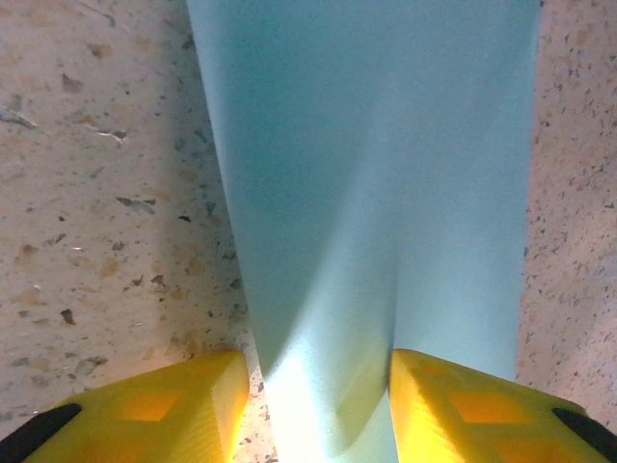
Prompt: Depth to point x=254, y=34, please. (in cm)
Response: 6.9 centimeters

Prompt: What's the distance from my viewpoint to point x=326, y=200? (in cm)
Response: 8.6 centimeters

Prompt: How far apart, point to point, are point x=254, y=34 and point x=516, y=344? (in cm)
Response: 13.5 centimeters

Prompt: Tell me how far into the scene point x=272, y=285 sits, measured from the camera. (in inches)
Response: 3.4 inches

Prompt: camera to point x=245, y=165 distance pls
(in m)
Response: 0.077 meters

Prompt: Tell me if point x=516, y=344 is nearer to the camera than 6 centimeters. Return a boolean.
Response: False

